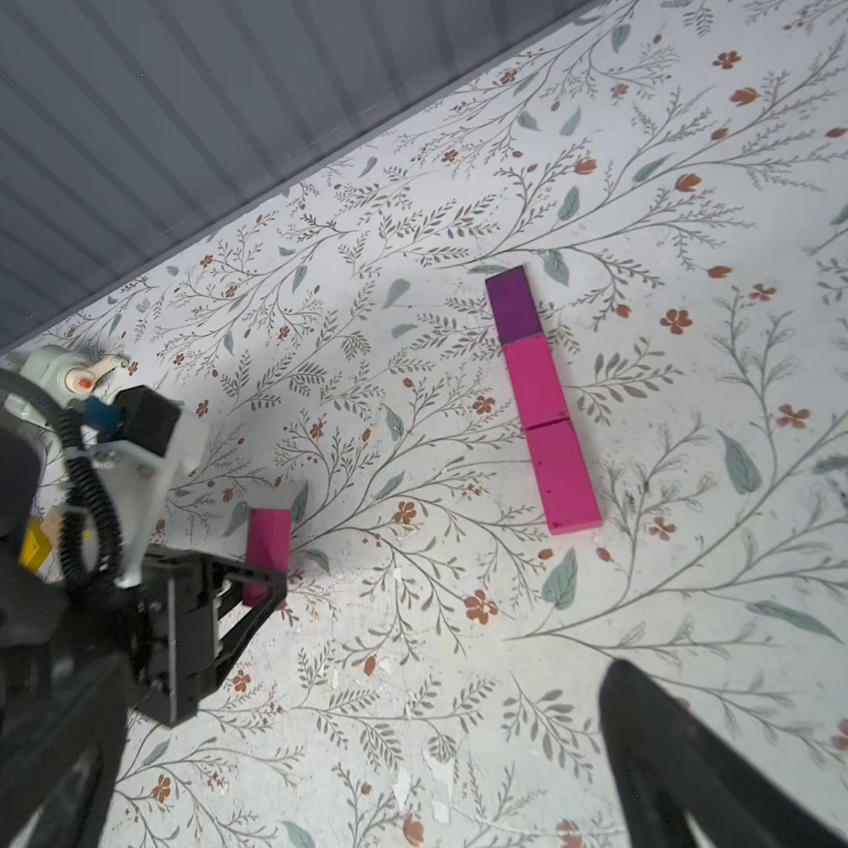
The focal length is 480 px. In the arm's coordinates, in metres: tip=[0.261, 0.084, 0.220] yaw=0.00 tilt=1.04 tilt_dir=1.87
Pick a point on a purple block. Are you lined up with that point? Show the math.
Purple block: at (515, 306)
Going straight down, the gripper lands at: (539, 697)
Error right in the image ≈ 0.024 m (measured parallel to the ground, though from here the point appears left of the landing spot)
Error up in the image ≈ 0.232 m
Image right, in the arm's axes = (cos(yaw), sin(yaw)) = (cos(0.00), sin(0.00)) = (1.000, 0.000)
Image up, in the arm's axes = (-sin(yaw), cos(yaw)) = (0.000, 1.000)
Move = error right × image right + error up × image up = 0.024 × (1.000, 0.000) + 0.232 × (0.000, 1.000) = (0.024, 0.232) m
Goal = tip + move = (0.261, 0.084) + (0.024, 0.232) = (0.285, 0.316) m
Length of the move = √(0.024² + 0.232²) = 0.233 m
Lined up (within 0.02 m)? 0.233 ≥ 0.02, so no
